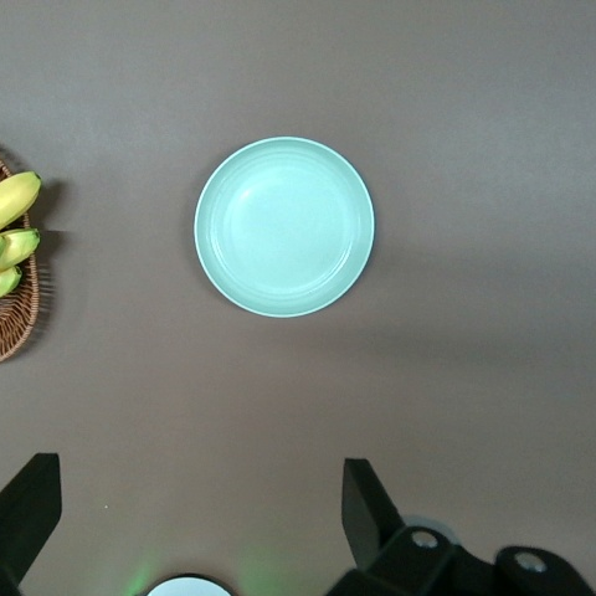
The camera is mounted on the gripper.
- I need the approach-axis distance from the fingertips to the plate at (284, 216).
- 402 millimeters
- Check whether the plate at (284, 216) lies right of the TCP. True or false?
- True
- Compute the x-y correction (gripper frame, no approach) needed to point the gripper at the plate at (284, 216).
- Right by 70 millimeters, then up by 127 millimeters
